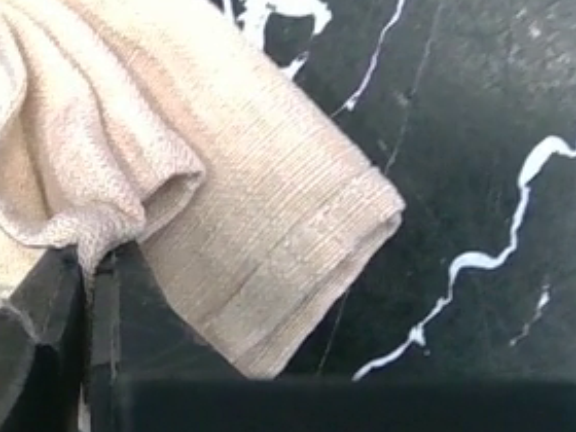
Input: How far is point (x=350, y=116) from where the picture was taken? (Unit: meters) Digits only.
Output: 0.172
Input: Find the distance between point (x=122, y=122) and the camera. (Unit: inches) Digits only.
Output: 6.6
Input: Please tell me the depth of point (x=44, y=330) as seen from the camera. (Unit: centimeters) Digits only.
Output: 9.7
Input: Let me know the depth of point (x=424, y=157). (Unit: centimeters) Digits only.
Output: 17.0
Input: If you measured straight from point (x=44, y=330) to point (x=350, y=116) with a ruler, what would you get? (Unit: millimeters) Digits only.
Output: 90
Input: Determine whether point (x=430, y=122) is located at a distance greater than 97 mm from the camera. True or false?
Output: true
